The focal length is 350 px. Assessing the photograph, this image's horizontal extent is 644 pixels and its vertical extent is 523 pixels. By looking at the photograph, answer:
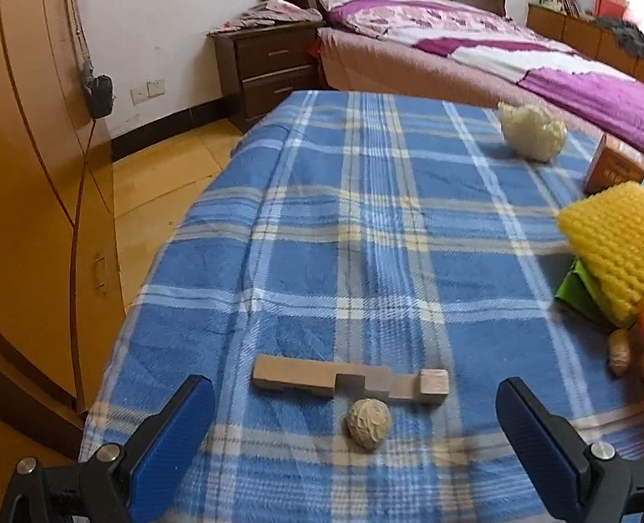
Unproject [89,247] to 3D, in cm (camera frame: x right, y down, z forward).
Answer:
(-52.2, -3.8, 64.5)

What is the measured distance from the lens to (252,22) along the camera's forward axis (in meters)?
1.264

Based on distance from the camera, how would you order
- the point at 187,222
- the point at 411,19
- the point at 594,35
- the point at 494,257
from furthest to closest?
the point at 594,35, the point at 411,19, the point at 187,222, the point at 494,257

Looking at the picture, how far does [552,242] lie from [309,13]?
5.517 ft

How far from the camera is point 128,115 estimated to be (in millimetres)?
1453

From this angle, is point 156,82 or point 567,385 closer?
point 567,385

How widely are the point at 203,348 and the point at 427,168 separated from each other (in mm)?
196

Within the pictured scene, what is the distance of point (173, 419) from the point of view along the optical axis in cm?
8.3

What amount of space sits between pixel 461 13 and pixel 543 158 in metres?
2.029

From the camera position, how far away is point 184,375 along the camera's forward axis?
13.5 centimetres

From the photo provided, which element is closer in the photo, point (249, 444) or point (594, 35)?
point (249, 444)

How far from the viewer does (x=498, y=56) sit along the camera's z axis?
0.892 meters

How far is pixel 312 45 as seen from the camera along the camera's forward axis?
55.14 inches

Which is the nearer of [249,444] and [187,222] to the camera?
[249,444]

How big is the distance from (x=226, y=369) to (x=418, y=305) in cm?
9.1

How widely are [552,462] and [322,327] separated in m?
0.109

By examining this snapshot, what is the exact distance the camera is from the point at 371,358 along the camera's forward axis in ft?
0.457

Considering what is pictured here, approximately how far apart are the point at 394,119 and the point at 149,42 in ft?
5.346

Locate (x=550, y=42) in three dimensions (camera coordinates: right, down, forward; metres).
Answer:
(1.484, -1.533, 1.599)

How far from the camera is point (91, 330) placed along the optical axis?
478 millimetres

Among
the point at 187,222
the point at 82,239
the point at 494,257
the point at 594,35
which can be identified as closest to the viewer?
the point at 494,257

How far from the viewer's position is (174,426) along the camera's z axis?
0.082 metres

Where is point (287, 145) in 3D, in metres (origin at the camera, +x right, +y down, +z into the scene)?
(-0.029, -0.093, 0.264)
